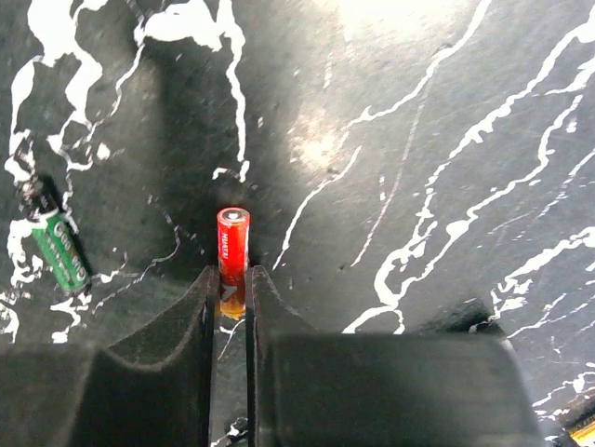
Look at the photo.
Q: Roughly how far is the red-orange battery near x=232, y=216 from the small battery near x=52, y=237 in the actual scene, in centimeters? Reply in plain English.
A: Going straight from the red-orange battery near x=232, y=216 to the small battery near x=52, y=237 covers 5.8 cm.
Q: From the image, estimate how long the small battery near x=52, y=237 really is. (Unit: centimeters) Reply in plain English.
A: End to end, the small battery near x=52, y=237 spans about 4.2 cm.
